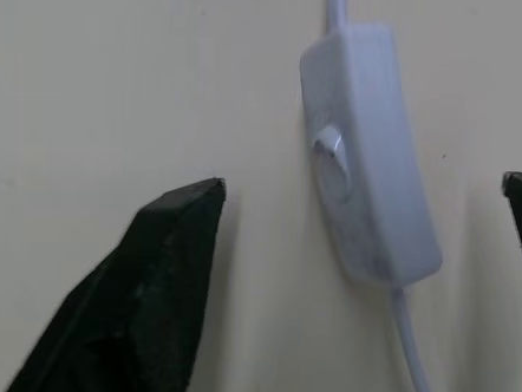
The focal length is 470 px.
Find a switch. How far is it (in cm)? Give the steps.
Position in the image: (366, 167)
Opposite edges: (337, 28), (393, 286)
Size in the image = √((393 - 337)² + (286 - 28)²) = 264 px
Actual size ≈ 5.6 cm
Distance = focal length × actual size / size in the image = 470 × 5.6 / 264 = 10.0 cm
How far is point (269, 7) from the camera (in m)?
0.130
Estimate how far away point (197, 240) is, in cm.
8.3
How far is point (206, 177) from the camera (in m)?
0.121
